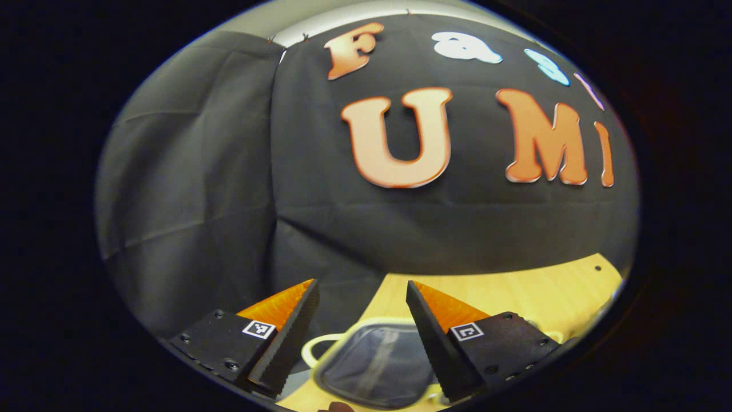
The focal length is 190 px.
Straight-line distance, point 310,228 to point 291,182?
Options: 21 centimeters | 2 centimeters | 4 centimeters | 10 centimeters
21 centimeters
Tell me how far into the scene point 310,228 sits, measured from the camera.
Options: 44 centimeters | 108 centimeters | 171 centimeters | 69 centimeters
69 centimeters
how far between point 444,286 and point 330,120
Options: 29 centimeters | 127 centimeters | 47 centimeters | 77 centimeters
77 centimeters
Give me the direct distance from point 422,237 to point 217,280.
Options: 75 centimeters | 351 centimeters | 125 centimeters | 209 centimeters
75 centimeters
